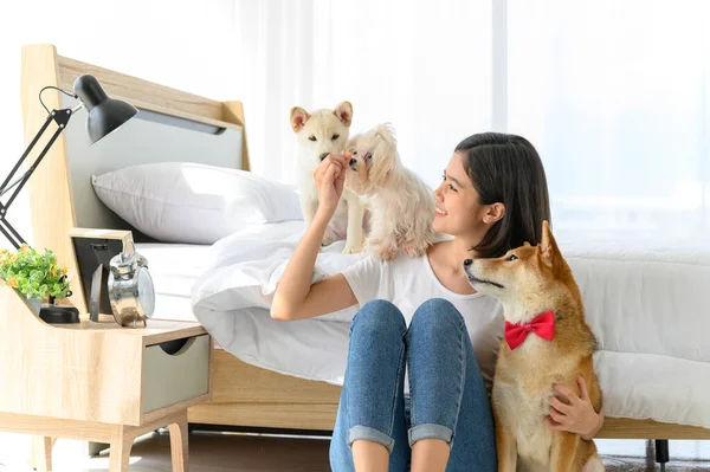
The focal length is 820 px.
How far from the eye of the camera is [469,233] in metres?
1.73

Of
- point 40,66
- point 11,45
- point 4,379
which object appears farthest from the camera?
point 11,45

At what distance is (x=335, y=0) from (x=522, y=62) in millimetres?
976

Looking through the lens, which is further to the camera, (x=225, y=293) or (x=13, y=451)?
(x=13, y=451)

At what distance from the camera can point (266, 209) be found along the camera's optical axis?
255 centimetres

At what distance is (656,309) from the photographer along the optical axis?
6.00 feet

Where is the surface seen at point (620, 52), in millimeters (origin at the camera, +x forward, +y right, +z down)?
(3842, 1240, -856)

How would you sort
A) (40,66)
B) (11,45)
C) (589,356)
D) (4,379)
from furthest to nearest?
1. (11,45)
2. (40,66)
3. (4,379)
4. (589,356)

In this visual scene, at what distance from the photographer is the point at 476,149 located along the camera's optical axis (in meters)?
1.70

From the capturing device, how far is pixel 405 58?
4.04 meters

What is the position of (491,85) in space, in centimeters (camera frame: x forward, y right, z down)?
(399, 66, -73)

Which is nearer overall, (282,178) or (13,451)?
(13,451)

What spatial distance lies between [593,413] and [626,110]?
8.64ft

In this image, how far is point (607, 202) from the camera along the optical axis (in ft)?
12.7

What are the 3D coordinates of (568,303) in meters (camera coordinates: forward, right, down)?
(1.52, 0.39, 0.12)

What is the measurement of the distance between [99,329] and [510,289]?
0.92m

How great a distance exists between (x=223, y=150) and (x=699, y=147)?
2162mm

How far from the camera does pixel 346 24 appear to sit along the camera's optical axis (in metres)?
4.10

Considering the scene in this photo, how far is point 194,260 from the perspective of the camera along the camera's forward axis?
2.25m

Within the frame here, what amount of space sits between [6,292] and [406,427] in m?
0.97

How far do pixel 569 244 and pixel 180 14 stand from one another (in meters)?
2.61

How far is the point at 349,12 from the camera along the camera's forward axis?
13.4 feet
